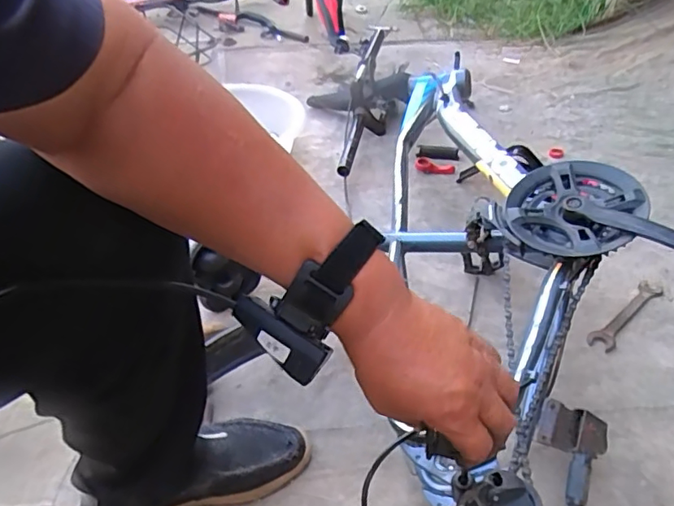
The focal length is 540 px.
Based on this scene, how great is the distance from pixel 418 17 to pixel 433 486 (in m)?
1.745

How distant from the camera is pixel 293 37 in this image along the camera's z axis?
6.203ft

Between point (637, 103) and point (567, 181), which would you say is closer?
point (567, 181)

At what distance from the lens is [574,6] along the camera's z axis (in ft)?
5.453

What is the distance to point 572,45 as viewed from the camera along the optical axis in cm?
159.9

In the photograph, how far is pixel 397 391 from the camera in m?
0.344

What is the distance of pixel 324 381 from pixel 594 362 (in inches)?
16.25

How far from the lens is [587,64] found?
150.3 cm

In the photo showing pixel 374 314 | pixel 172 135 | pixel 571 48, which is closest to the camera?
pixel 172 135

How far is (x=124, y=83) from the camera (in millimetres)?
289

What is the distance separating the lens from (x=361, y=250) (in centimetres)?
34.8

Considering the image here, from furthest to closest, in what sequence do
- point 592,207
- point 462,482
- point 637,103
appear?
point 637,103 > point 592,207 > point 462,482

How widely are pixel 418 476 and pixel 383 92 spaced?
965mm

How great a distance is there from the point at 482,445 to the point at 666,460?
45.9cm

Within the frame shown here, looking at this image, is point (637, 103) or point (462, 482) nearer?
point (462, 482)

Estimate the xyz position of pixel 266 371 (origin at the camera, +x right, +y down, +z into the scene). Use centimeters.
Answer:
(-10.1, 17.7, 80.9)

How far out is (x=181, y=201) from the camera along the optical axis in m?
0.327

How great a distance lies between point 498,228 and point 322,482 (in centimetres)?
40.4

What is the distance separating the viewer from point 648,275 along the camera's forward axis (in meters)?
0.888

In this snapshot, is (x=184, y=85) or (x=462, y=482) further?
(x=462, y=482)

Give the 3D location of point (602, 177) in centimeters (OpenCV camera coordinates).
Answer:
(35.9, -10.1, 69.1)

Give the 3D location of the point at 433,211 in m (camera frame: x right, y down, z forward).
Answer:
(0.207, -0.085, 1.109)

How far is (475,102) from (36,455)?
1231mm
